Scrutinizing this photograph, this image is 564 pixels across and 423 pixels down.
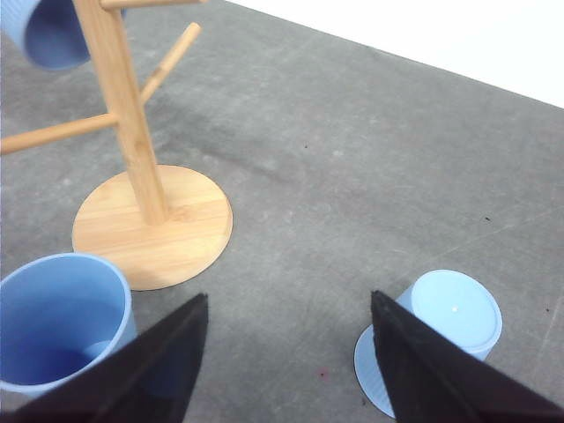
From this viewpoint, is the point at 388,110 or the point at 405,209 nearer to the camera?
the point at 405,209

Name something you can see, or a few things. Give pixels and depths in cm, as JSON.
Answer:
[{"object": "upside-down cup", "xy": [456, 310], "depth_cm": 25.4}]

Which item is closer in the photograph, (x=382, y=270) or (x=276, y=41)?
(x=382, y=270)

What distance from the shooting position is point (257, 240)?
40.4 centimetres

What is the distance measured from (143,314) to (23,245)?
0.141 metres

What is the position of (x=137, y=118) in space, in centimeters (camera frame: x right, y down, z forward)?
(-11.3, -6.8, 29.6)

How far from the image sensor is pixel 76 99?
1.719 ft

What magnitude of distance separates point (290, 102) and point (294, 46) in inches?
6.24

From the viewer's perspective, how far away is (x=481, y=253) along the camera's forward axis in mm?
420

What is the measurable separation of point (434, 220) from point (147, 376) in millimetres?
408

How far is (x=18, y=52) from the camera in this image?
58.2cm

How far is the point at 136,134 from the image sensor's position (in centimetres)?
30.3

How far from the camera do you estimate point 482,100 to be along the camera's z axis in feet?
1.995

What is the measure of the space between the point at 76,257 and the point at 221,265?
149 mm

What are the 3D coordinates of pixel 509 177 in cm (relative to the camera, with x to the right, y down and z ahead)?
(27.4, -4.1, 50.0)

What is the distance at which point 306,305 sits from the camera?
36.3cm

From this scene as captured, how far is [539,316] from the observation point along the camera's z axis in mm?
377

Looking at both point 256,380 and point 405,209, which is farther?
point 405,209
